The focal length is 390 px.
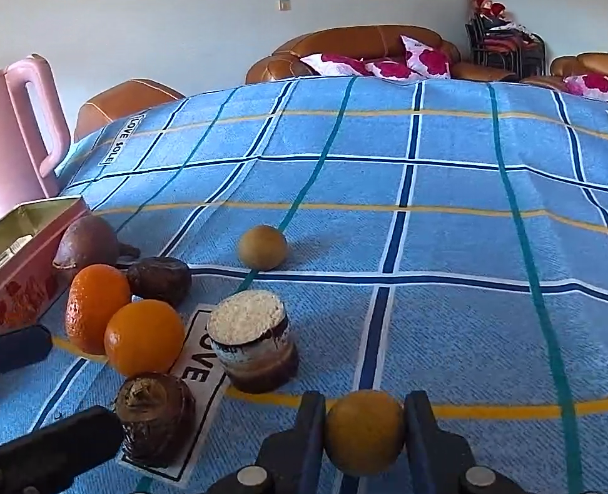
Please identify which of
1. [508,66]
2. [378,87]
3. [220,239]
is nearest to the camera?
[220,239]

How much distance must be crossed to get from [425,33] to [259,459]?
142.35 inches

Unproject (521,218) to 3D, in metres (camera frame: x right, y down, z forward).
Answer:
(0.141, -0.023, 0.223)

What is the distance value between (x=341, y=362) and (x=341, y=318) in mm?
26

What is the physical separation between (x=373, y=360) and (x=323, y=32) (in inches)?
114.17

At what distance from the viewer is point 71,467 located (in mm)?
80

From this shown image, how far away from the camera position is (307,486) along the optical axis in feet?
0.251

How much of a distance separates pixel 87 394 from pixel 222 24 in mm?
2680

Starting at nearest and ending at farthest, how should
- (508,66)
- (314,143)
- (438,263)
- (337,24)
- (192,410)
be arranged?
1. (192,410)
2. (438,263)
3. (314,143)
4. (337,24)
5. (508,66)

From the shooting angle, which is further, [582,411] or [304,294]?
[304,294]

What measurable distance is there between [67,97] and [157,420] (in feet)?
8.025

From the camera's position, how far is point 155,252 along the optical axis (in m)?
0.265

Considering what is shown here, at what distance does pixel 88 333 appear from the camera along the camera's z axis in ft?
0.545

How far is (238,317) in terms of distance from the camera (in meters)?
0.150

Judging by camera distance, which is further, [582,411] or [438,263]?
[438,263]

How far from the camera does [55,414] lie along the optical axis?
151 mm

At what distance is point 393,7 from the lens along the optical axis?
2940 millimetres

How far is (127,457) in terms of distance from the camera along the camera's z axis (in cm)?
12.9

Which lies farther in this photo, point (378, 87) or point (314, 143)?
point (378, 87)

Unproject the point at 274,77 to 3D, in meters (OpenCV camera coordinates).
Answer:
(-0.215, -1.095, 2.313)

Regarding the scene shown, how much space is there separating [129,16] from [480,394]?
2.601m

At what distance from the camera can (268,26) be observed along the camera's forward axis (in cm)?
245.1

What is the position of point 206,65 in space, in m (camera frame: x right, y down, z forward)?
(-0.685, -1.224, 2.329)
